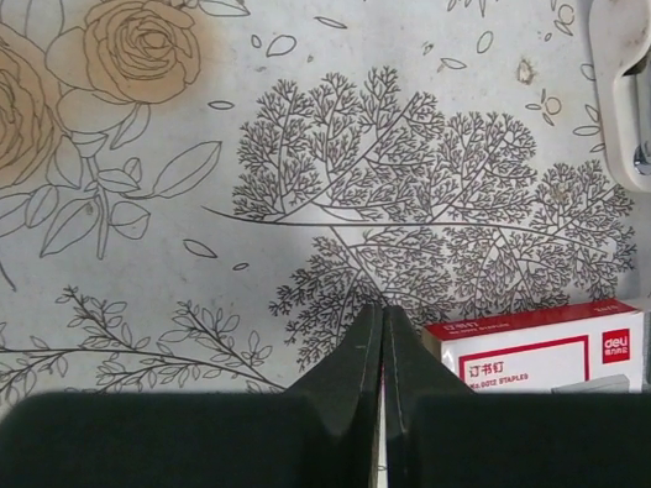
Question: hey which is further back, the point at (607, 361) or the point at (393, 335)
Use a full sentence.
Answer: Of the point at (607, 361) and the point at (393, 335), the one with the larger depth is the point at (607, 361).

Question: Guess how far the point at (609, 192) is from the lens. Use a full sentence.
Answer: Measured from the camera, the point at (609, 192) is 16.4 centimeters away.

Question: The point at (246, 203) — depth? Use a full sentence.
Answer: The z-distance from the camera to the point at (246, 203) is 14.3 centimeters.

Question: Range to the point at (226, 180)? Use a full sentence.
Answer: The range from the camera to the point at (226, 180) is 14.2 centimeters.

